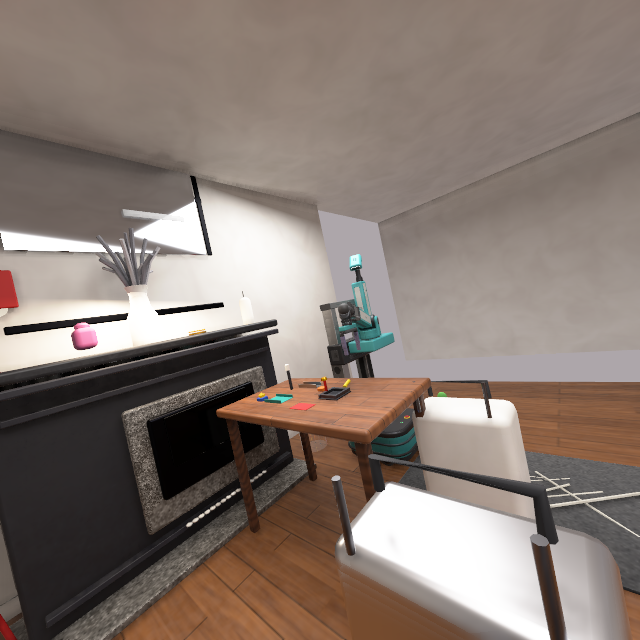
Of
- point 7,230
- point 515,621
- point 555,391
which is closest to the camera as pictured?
point 515,621

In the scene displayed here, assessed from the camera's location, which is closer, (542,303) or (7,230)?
(7,230)

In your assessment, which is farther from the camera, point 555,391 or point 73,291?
point 555,391

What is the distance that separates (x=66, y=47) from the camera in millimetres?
1323

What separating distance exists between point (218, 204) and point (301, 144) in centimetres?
96.5

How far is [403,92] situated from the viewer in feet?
6.809

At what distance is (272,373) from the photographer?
236.5 centimetres

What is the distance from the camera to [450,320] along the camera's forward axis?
4.780m

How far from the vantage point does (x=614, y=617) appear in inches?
15.89

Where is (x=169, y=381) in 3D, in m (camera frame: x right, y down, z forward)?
(-0.950, 0.388, 1.770)

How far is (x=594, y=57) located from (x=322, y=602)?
3.934m

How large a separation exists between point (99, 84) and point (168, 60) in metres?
0.417

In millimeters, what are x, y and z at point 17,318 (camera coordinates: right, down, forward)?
(-1765, -9, 1637)

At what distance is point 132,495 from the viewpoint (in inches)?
61.05

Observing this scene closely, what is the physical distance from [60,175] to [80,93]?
1.882 ft

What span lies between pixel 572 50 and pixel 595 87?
837 mm

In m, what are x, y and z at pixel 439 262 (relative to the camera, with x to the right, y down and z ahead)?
(2.025, -0.974, 4.752)

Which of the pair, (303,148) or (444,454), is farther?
(303,148)

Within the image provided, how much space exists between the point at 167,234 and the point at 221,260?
499mm

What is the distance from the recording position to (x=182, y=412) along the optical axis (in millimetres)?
1699

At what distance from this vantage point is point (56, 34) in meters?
1.264

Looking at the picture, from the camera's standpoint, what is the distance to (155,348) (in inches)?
63.98

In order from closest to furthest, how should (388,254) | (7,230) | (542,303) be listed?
1. (7,230)
2. (542,303)
3. (388,254)
